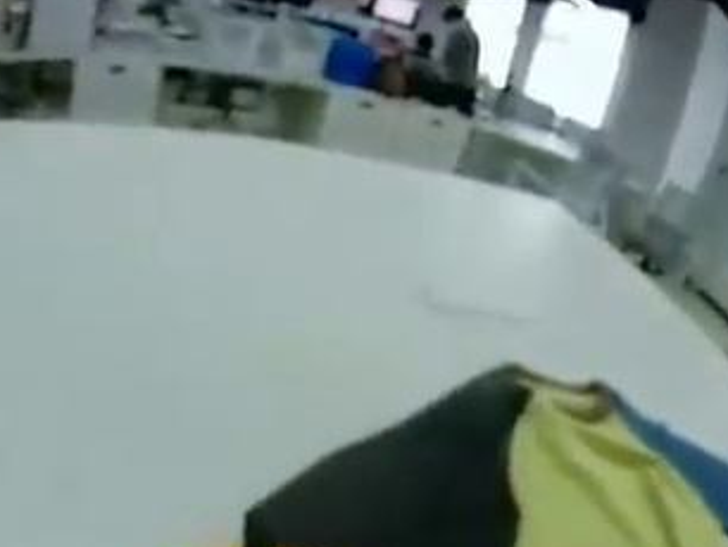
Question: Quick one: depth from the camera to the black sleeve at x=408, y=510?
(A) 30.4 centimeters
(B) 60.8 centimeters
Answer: A

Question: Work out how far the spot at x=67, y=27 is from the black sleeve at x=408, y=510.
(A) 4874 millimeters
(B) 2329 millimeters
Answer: B

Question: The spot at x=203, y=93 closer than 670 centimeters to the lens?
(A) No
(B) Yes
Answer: B

